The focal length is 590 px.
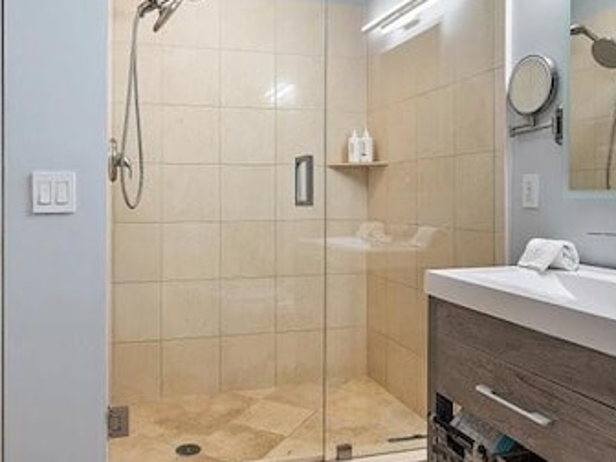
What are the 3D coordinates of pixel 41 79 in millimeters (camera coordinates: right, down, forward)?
(-735, -416, 1534)

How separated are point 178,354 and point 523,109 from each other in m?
1.51

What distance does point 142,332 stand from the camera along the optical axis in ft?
6.86

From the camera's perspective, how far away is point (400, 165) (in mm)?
2269

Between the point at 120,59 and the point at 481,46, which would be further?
the point at 481,46

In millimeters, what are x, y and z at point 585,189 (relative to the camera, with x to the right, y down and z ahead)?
(846, -131, 1882)

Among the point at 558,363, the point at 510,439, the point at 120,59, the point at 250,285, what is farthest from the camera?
the point at 250,285

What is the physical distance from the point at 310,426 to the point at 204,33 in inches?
57.3

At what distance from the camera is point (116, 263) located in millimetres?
2052

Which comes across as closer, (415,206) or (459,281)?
(459,281)

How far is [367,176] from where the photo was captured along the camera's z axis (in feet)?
7.38

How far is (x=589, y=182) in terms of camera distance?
1.86 m

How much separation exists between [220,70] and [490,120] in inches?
40.4

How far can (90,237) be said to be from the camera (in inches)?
63.7

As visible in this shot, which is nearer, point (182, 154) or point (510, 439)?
point (510, 439)

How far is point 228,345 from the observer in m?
2.21

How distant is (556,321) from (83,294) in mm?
1199

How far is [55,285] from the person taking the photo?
1593mm

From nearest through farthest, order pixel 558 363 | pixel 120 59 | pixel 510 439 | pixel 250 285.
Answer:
pixel 558 363
pixel 510 439
pixel 120 59
pixel 250 285

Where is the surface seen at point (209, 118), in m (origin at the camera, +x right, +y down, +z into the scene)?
(-0.36, -0.41, 2.08)

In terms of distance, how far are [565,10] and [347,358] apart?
4.72 ft

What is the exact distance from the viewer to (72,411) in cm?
164

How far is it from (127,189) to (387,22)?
116cm
